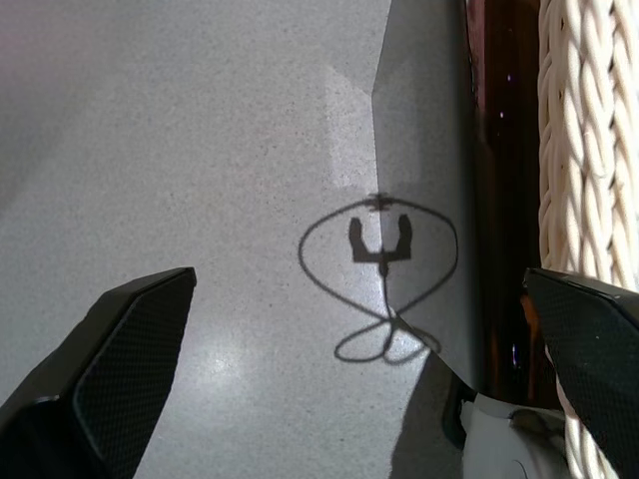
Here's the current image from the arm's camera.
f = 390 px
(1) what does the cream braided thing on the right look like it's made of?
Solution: It looks like woven wicker or a similar braided cord.
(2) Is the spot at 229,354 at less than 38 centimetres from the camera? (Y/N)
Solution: N.
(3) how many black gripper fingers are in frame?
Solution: Two
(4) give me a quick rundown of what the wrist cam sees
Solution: The camera looks at a speckled grey surface with a dark looped shadow cast across it. A dark glossy strip and a cream braided surface run down the right side, with a pale rounded object near the bottom. Black textured gripper fingers show at the left and right edges.
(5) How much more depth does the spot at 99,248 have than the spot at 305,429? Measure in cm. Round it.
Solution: 9 centimetres.
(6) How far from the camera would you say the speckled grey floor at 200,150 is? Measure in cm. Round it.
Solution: 59 centimetres.
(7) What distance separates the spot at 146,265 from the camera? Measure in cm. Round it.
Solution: 61 centimetres.
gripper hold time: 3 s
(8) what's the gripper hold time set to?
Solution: 3 s
